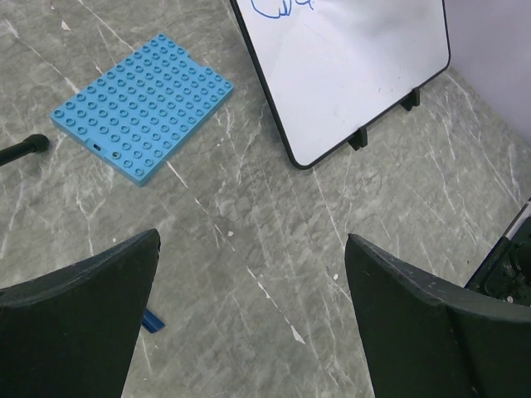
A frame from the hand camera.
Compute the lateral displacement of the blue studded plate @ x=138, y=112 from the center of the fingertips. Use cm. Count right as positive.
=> -14.9
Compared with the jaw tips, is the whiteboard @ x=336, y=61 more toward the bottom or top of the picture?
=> top
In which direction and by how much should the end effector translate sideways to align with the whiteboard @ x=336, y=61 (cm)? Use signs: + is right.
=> 9.7
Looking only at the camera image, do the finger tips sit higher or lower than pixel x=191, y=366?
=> higher
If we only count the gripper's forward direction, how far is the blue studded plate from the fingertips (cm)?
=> 24.8
